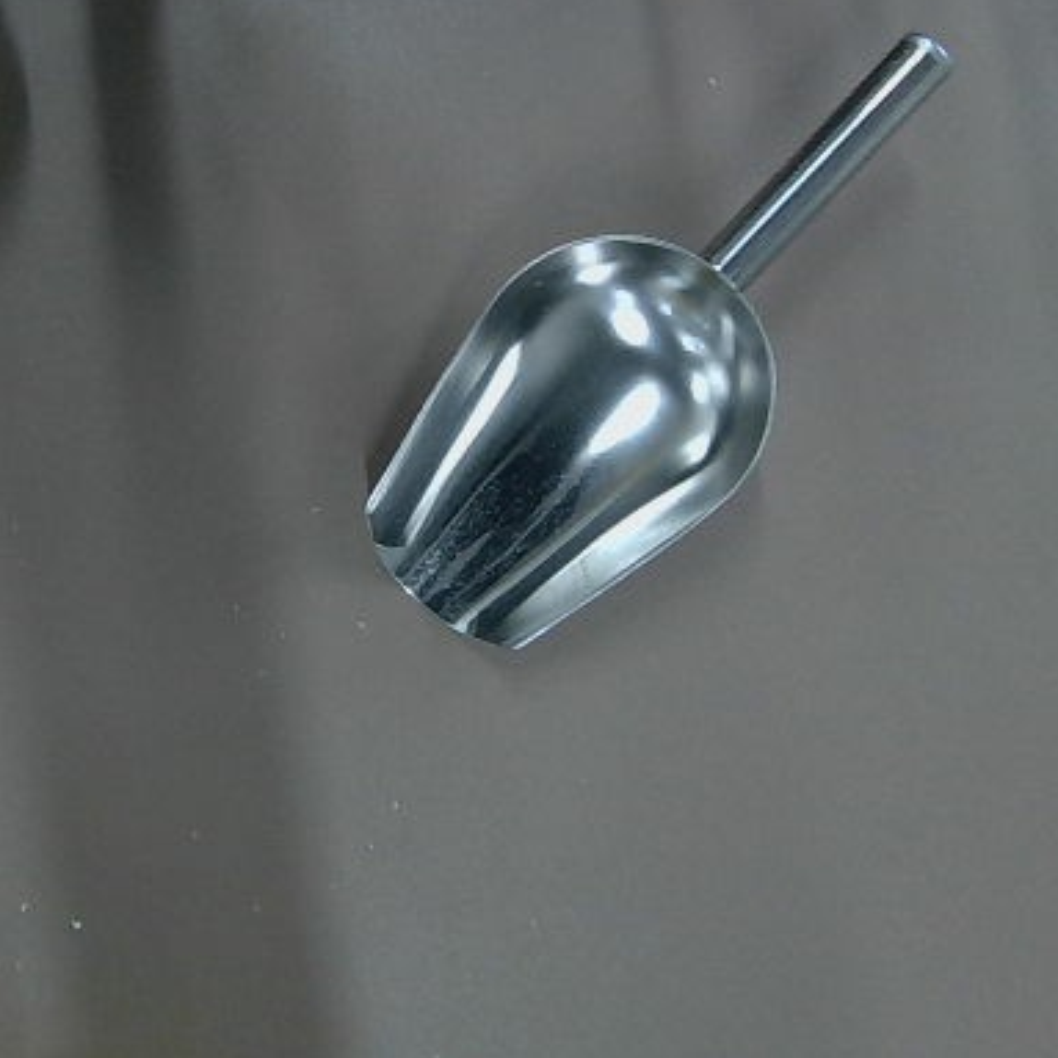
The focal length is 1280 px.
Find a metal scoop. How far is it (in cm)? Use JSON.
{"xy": [595, 418], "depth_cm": 40.8}
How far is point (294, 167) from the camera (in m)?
0.443
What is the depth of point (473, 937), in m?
0.429
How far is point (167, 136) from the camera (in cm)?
44.5
